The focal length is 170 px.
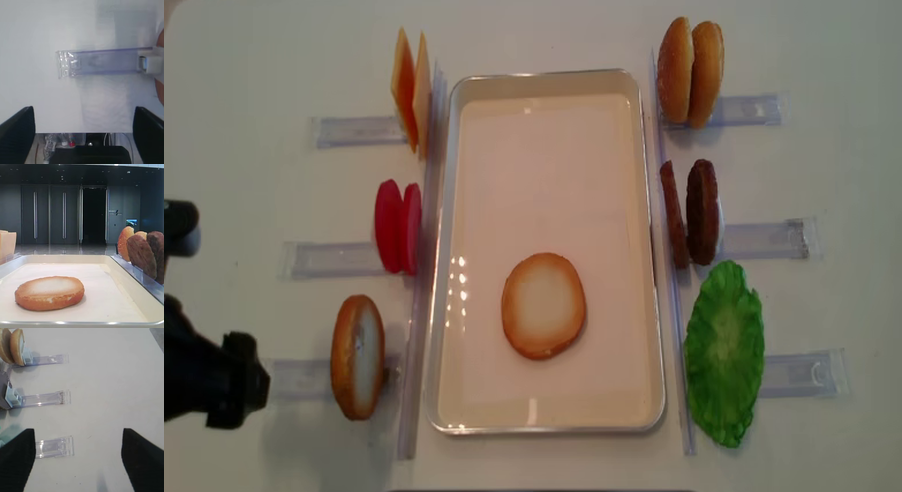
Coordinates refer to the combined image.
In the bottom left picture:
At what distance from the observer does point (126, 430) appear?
115 mm

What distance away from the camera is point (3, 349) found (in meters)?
0.358

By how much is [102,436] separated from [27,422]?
0.153 meters

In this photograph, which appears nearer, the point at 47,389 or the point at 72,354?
the point at 47,389

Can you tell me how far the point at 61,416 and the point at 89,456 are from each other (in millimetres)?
100

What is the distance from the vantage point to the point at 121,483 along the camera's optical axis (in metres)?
0.277

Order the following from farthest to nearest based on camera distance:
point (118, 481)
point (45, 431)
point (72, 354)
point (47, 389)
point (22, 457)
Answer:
1. point (72, 354)
2. point (47, 389)
3. point (45, 431)
4. point (118, 481)
5. point (22, 457)

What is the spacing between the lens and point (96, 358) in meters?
0.455

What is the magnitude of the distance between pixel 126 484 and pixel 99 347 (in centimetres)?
36.6

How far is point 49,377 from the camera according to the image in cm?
41.5

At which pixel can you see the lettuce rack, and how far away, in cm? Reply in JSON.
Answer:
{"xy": [54, 447], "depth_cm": 31.1}

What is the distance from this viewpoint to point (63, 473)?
28.6 cm

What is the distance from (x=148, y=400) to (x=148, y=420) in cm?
5.1

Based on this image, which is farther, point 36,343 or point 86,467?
point 36,343

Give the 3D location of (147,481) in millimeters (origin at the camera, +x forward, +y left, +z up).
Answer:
(86, -33, -36)

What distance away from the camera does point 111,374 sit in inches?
16.45

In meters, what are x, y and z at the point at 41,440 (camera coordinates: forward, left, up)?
(0.319, 0.077, -0.058)

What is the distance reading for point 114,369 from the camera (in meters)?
0.428
